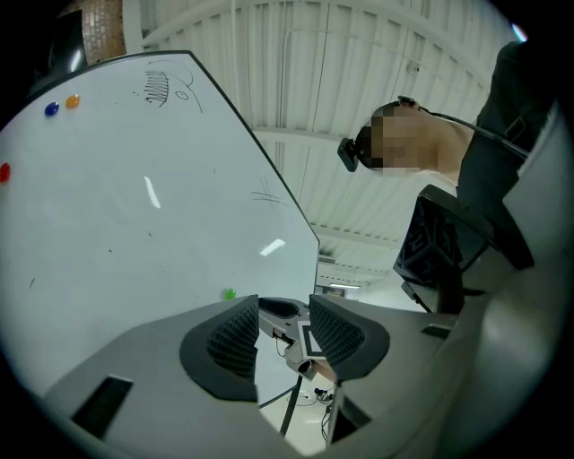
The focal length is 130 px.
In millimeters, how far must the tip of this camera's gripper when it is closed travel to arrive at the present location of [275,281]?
376

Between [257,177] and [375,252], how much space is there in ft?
11.558

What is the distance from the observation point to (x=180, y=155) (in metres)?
0.224

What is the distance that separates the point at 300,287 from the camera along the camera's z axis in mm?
613

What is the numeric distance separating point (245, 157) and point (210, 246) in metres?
0.307

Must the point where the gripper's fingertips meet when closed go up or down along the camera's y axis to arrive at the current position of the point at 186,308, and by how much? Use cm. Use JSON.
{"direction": "down", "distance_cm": 9.9}

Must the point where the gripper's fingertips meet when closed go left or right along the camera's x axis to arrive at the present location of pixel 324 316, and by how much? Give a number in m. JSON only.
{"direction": "right", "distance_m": 0.020}

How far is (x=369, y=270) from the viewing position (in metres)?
3.890

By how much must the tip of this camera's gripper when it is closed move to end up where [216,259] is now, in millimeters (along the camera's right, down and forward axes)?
(-165, 16, 170)

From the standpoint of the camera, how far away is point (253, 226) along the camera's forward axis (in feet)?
1.318

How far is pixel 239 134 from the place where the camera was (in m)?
0.390

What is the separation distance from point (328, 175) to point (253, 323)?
2.011 meters

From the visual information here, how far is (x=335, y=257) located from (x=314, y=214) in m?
1.755

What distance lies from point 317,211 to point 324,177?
0.746 meters

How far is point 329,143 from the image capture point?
1.319m

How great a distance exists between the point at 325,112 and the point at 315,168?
2.385 ft

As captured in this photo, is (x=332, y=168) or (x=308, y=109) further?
(x=332, y=168)

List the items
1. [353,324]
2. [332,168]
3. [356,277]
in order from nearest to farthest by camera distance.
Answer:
[353,324], [332,168], [356,277]

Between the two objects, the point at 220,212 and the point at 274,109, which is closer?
the point at 220,212

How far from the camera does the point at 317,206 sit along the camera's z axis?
7.776 feet

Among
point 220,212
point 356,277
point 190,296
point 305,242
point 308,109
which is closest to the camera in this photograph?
point 190,296

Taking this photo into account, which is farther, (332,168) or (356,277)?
(356,277)

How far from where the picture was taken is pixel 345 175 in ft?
5.706

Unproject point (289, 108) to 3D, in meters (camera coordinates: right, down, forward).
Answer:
(0.028, -1.322, 1.199)

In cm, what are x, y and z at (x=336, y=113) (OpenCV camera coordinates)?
(54.2, -125.3, 115.1)

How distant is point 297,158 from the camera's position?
66.27 inches

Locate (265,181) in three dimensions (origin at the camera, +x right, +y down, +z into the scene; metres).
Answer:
(-0.080, -0.176, 0.483)
